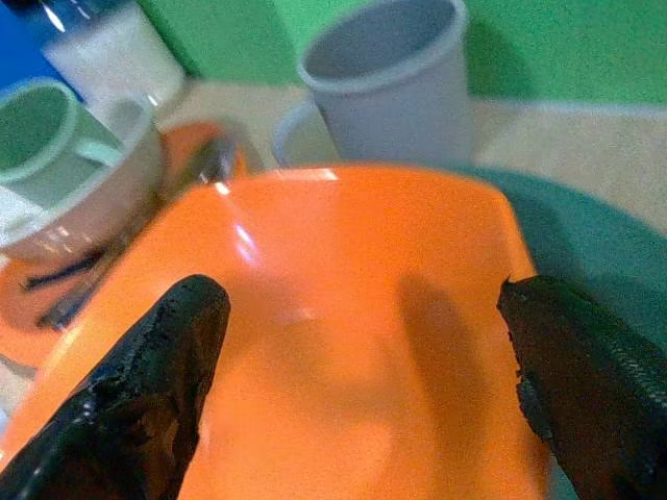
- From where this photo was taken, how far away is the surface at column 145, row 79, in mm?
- 432mm.
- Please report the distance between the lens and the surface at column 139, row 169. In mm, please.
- 278mm.
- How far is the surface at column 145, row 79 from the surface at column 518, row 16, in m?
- 0.366m.
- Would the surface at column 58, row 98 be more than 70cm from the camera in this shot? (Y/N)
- N.
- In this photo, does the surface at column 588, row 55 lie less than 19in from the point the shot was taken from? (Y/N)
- Y.
